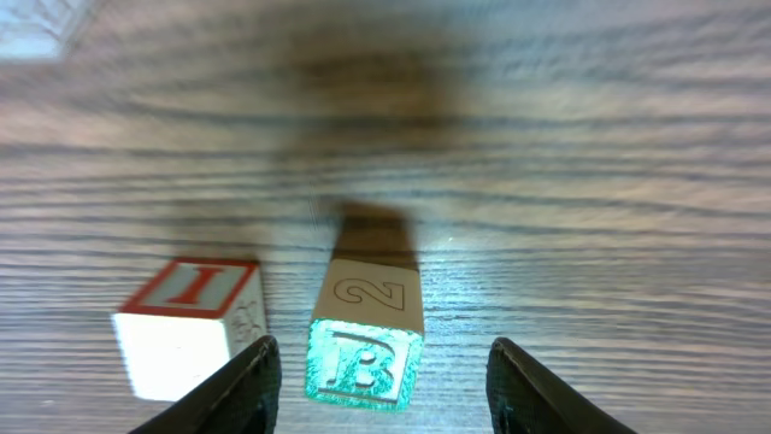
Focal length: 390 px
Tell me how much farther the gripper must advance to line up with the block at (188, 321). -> About 0.9 centimetres.
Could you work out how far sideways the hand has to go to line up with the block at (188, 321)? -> Left 5.1 centimetres.
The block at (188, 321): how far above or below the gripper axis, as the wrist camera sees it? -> Up 0.3 centimetres.
